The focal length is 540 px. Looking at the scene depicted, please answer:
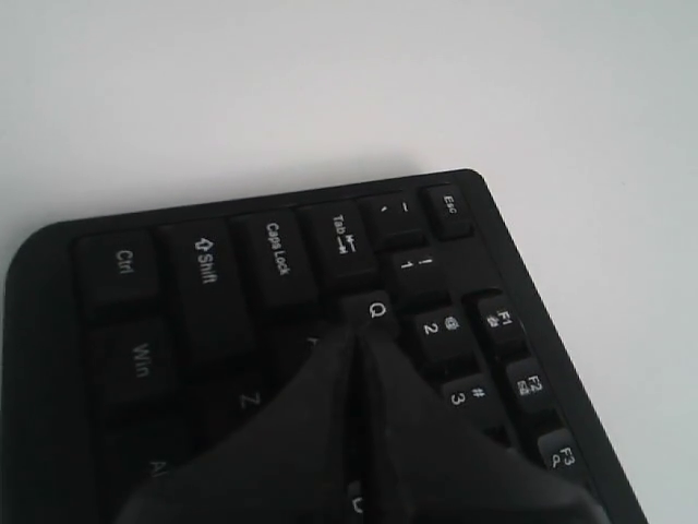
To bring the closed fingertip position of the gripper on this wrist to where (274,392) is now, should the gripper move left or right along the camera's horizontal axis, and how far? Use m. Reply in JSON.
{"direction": "left", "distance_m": 0.019}

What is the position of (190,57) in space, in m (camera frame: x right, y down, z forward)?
(-0.054, -0.063, 0.187)

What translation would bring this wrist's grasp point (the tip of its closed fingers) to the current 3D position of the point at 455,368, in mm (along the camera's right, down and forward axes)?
(27, 0, 22)

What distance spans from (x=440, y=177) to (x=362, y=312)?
0.188 ft

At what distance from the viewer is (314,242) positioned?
0.482 ft

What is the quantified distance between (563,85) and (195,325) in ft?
0.645

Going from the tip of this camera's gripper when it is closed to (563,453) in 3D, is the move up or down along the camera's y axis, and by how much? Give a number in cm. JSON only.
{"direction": "down", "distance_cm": 2.1}

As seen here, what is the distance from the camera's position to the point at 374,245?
153 mm

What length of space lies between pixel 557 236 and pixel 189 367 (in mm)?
142

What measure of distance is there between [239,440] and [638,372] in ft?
0.534

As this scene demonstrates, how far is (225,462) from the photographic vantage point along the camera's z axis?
0.063 meters

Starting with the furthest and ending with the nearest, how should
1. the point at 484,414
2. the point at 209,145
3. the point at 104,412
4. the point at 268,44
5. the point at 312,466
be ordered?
1. the point at 268,44
2. the point at 209,145
3. the point at 484,414
4. the point at 104,412
5. the point at 312,466

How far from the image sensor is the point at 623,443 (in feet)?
0.561

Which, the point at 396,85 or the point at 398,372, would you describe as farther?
the point at 396,85

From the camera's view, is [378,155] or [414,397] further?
[378,155]

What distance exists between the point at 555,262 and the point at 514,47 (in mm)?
106

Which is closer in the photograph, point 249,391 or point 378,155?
point 249,391

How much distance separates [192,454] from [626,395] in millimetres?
140

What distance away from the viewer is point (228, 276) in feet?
0.445

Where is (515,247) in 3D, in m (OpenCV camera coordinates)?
(0.052, 0.002, 0.168)

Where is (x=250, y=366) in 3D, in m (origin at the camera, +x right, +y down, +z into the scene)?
(-0.023, 0.030, 0.129)

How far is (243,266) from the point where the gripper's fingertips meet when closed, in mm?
43

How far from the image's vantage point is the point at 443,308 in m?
0.148

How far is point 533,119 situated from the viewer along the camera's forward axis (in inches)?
8.93

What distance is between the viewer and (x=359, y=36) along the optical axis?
8.54 inches

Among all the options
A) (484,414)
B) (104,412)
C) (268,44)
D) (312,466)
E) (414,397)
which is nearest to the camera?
(312,466)

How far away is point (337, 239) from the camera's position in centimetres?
14.9
